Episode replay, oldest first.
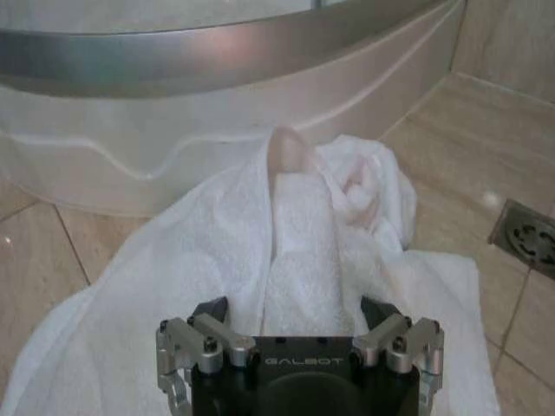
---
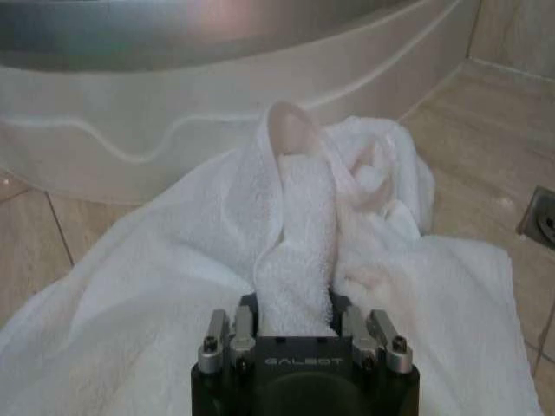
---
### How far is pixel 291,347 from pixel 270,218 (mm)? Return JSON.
{"estimate_mm": 92}

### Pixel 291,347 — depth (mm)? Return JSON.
{"estimate_mm": 138}

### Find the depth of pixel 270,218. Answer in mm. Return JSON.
{"estimate_mm": 216}

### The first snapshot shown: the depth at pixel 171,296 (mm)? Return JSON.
{"estimate_mm": 240}

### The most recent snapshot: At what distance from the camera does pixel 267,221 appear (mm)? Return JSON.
{"estimate_mm": 217}

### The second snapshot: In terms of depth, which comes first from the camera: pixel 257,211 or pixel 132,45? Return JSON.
{"estimate": "pixel 257,211"}

